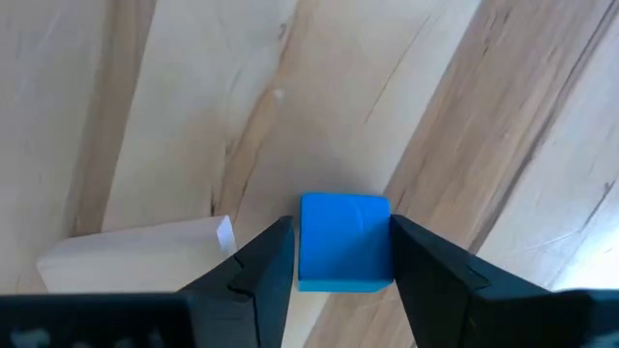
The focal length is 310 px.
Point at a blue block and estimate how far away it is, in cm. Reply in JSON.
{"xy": [344, 257], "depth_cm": 9.9}
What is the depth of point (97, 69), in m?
0.102
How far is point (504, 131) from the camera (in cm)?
11.0
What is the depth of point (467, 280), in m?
0.063
